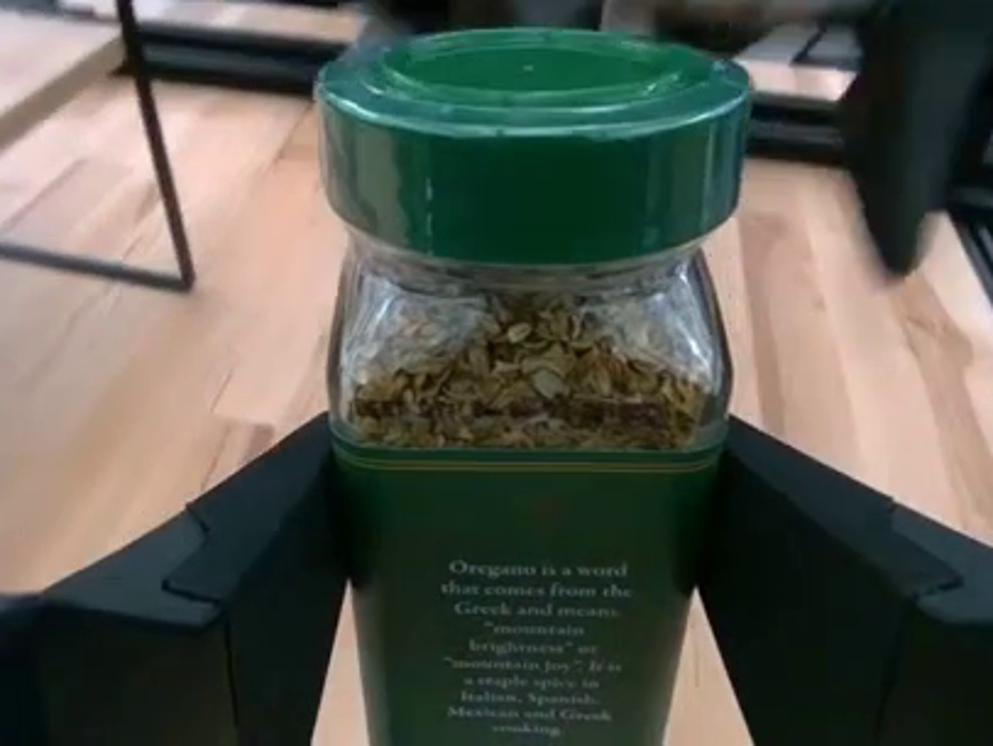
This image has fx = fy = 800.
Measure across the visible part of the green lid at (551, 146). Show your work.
Physical size ≈ 3.9 cm
Edge pixels: (324, 146), (744, 146)
Size in the image = 744 − 324 = 420 px
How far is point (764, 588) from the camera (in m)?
0.08
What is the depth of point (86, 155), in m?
0.55
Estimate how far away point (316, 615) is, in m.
0.08
